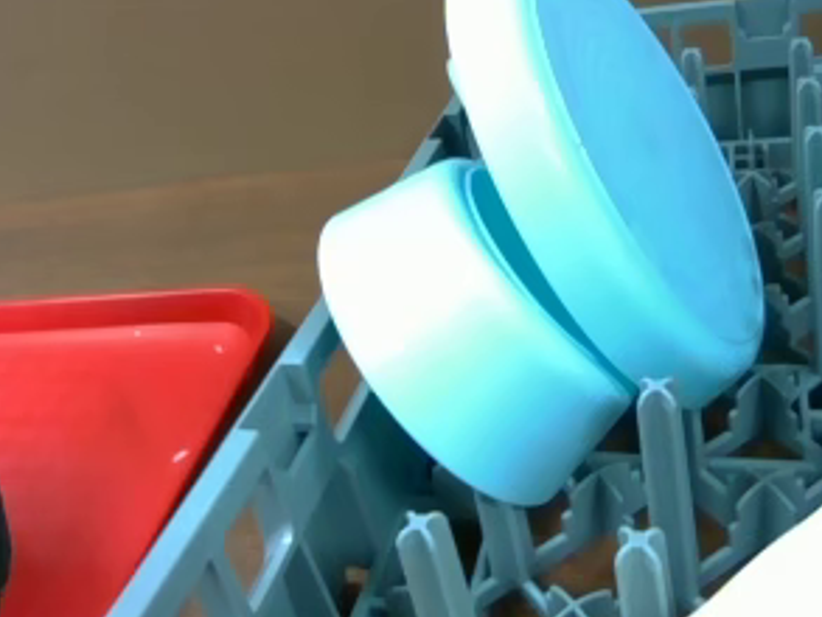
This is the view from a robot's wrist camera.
Check whether the bowls @ (478,351) measures more than 7.1 centimetres from side to side. Answer yes or no.
No
Please, the length of the bowls @ (478,351) (cm)?
I'd put the bowls @ (478,351) at 10.7 centimetres.
Depth estimate for the bowls @ (478,351), please. Give it in cm.
26.0 centimetres from the camera.
